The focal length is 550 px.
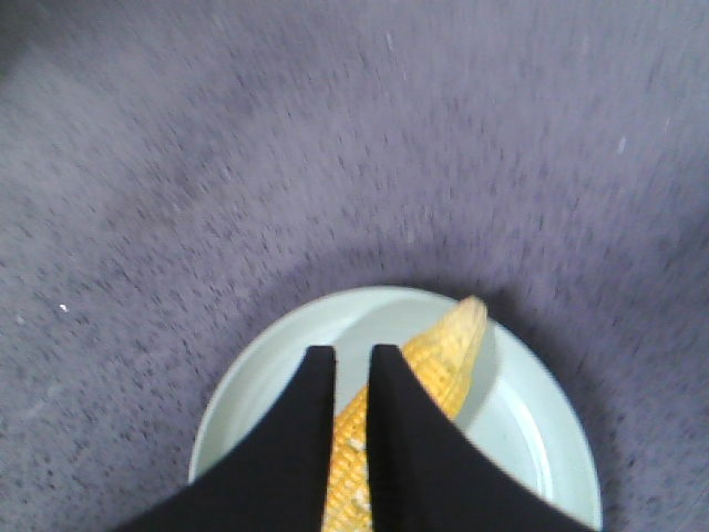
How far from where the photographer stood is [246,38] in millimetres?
372

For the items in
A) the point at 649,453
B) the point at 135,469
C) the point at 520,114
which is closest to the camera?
the point at 649,453

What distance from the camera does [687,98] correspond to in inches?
12.67

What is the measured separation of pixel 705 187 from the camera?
308 mm

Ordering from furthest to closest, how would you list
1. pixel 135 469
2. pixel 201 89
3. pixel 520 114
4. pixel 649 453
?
pixel 201 89
pixel 520 114
pixel 135 469
pixel 649 453

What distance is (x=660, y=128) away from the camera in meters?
0.320

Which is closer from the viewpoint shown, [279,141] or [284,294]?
[284,294]

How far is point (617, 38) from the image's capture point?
33.6cm

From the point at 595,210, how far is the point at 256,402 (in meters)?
0.218

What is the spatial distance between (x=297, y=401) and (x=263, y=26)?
0.334m

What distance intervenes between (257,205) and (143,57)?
140mm

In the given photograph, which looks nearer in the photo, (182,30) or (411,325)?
(411,325)

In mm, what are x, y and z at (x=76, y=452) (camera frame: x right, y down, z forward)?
(-159, 116, 318)

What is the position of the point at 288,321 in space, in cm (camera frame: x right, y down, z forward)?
(-3.5, 3.8, 29.2)

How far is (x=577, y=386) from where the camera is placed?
29.1cm

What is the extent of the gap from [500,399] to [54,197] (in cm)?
30.3

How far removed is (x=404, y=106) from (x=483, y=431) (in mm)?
197

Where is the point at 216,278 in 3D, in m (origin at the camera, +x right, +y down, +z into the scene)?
(-0.083, 0.017, 0.333)

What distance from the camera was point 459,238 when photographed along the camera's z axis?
31.9 cm

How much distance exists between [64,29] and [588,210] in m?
0.374

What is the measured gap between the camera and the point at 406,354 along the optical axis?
25.8 centimetres

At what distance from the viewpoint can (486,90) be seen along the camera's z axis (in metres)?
0.340
